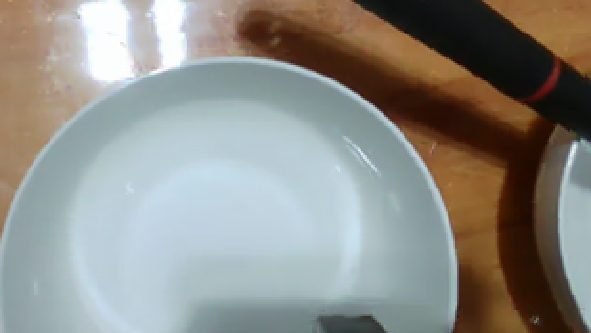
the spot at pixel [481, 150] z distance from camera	44 centimeters.
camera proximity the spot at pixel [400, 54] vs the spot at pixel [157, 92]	The spot at pixel [157, 92].
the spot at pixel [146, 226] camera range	41 centimeters.
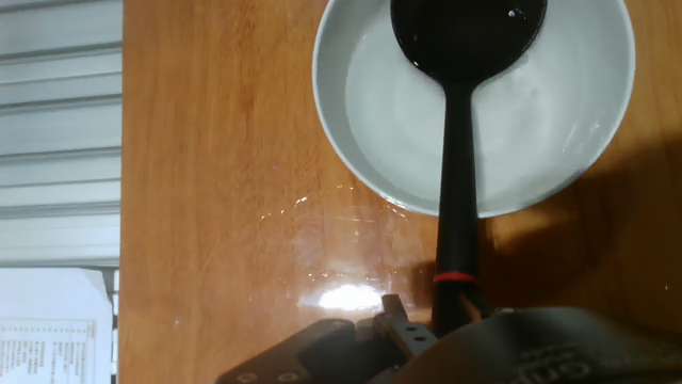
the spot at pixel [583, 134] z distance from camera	29 centimeters.
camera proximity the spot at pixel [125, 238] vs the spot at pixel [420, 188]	The spot at pixel [420, 188].
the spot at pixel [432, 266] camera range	35 centimeters.
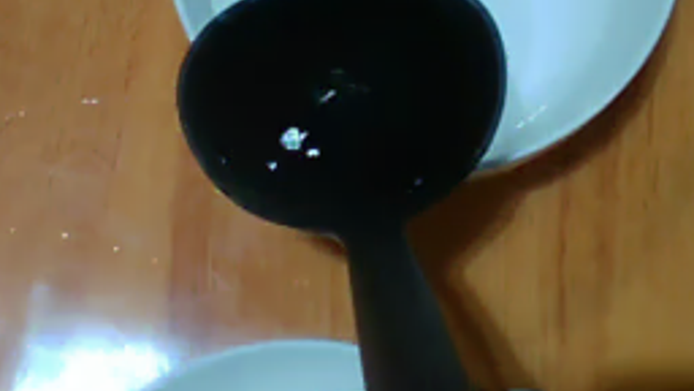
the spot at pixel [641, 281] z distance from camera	49 centimeters.
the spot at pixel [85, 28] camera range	50 centimeters.
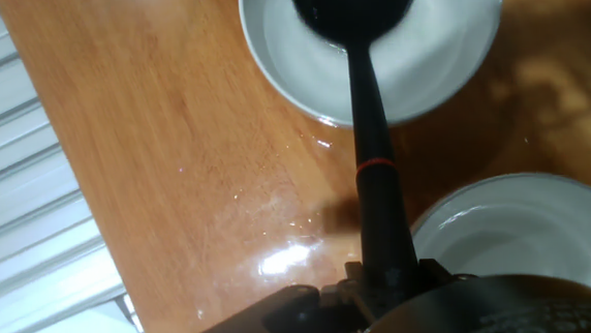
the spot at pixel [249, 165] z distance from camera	40 centimeters.
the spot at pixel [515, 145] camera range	39 centimeters.
